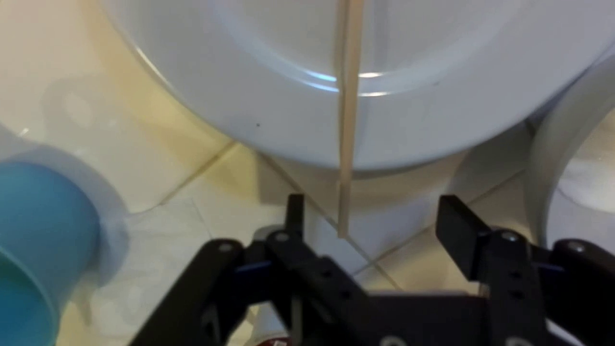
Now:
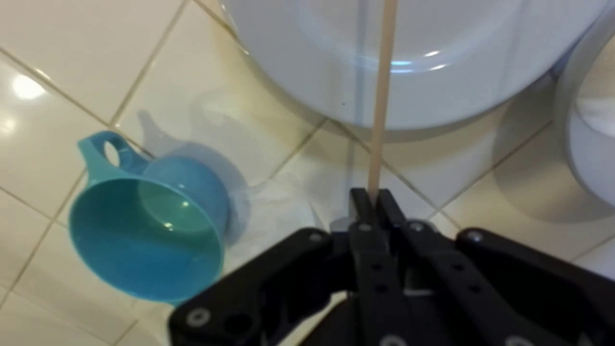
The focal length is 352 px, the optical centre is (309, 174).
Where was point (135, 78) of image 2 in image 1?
out of view
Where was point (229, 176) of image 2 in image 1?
[102, 196]
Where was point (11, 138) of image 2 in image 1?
out of view
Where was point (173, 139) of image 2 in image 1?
[18, 137]
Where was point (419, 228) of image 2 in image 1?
on the gripper
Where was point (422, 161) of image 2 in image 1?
[358, 205]
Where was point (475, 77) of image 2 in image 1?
[434, 114]
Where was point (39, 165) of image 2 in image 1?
out of view
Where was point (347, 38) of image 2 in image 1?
[272, 34]
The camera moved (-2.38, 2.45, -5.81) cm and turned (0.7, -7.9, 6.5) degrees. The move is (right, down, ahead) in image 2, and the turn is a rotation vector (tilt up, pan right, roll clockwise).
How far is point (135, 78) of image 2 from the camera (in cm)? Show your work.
Same point in image 1: out of view, so can't triangulate
Depth: about 23.9 cm
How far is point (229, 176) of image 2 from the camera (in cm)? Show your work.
Same point in image 1: (102, 196)
Lens distortion: small
Corrected for the turn = (102, 196) rotated by (-0.7, 7.9, -6.5) degrees = (166, 218)
Shift in x = 166 - 229 = -63 px
Pixels from centre = 166 - 309 = -143 px
Depth = (focal length * move right - pixels from centre * move ahead) / shift = (352 * (-2.38) - (-143) * (-5.81)) / (-63) = (-837.76 - 830.83) / (-63) = -1668.59 / (-63) = 26.5 cm
